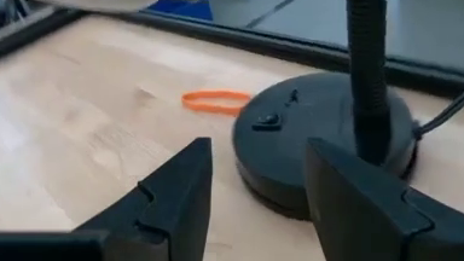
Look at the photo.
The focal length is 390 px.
Along the approach vector, what's the offset from the TCP to the black stand at (301,111)?
16.8 centimeters

Should the jaws be shifted right to match up with the black stand at (301,111)? Yes or no?
yes

